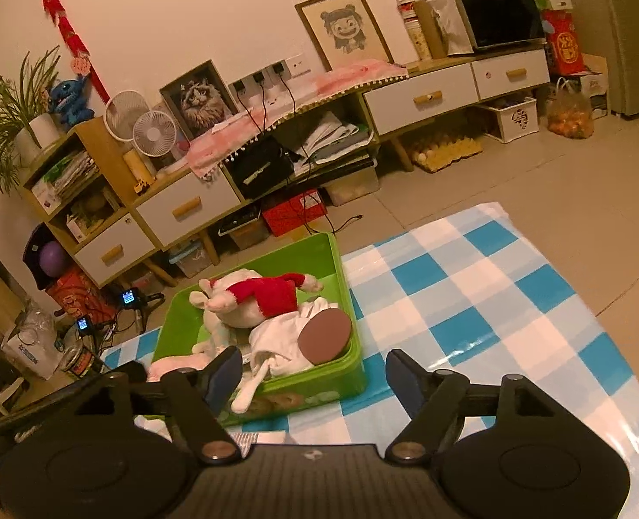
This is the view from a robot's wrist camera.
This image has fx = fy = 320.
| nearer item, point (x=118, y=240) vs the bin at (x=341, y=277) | the bin at (x=341, y=277) |
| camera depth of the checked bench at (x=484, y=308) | 0.297 meters |
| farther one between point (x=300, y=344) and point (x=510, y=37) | point (x=510, y=37) |
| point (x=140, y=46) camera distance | 0.942 meters |
